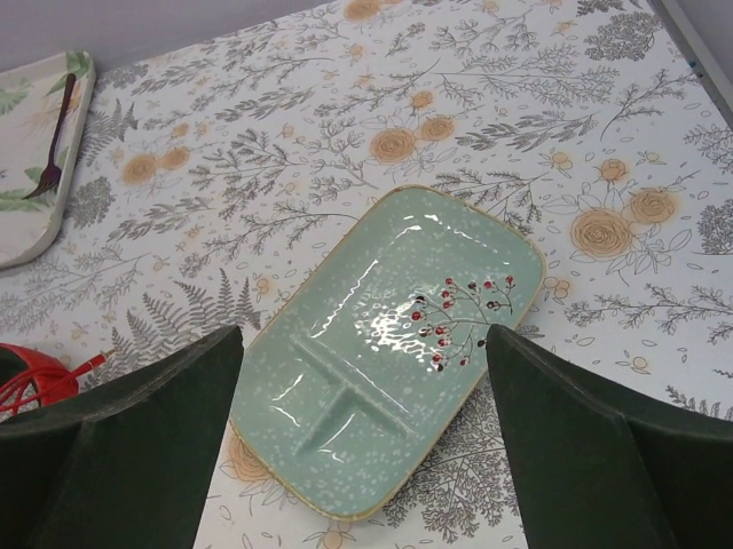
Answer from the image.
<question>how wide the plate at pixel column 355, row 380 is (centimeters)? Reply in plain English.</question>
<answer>Looks like 13.4 cm.</answer>
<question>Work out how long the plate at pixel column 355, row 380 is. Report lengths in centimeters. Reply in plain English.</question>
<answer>around 21.8 cm</answer>
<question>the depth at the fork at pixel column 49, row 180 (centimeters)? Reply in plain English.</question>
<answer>Looks like 47.1 cm.</answer>
